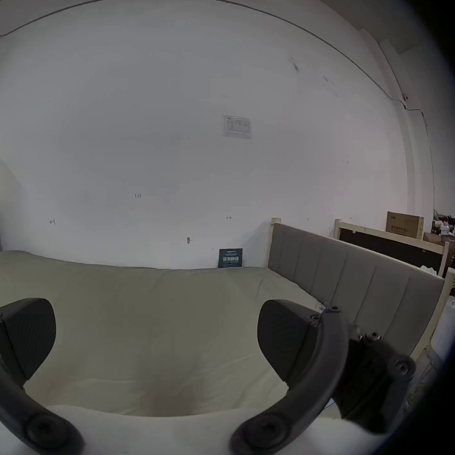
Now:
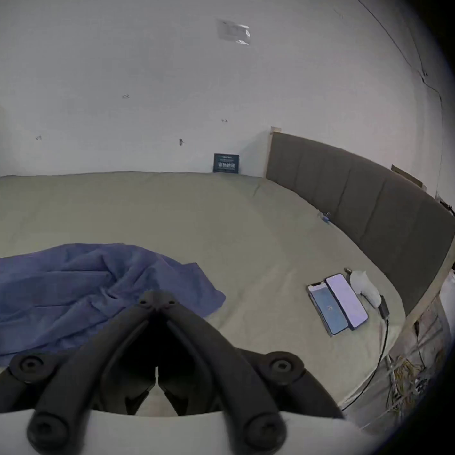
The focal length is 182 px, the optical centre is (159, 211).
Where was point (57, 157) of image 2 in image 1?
[68, 244]
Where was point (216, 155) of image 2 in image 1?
[221, 250]
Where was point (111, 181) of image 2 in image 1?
[123, 280]
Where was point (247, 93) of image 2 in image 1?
[249, 188]
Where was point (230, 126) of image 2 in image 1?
[233, 222]
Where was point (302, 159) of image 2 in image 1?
[301, 252]
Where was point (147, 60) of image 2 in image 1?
[158, 160]
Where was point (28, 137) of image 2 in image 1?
[42, 218]
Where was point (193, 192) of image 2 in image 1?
[201, 295]
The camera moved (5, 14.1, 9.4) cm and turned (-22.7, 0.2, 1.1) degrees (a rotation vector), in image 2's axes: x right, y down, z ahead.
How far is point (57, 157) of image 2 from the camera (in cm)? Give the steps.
Match in image 1: (68, 244)
Lens distortion: too large to triangulate
Depth ≈ 108.9 cm
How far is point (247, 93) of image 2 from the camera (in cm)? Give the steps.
Match in image 1: (249, 188)
Lens distortion: too large to triangulate
Depth ≈ 90.1 cm
